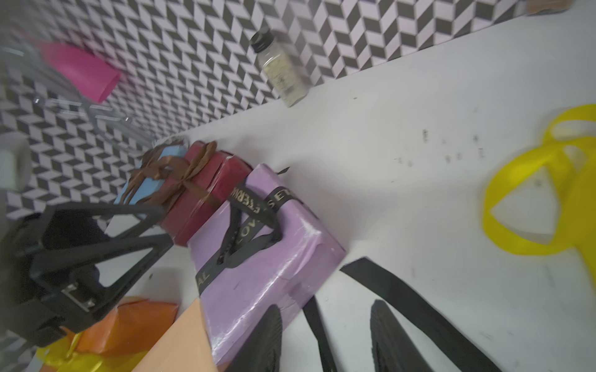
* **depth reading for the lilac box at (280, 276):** 17.9 cm.
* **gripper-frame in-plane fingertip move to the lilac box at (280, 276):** Left: 2.9 cm / down: 5.3 cm.
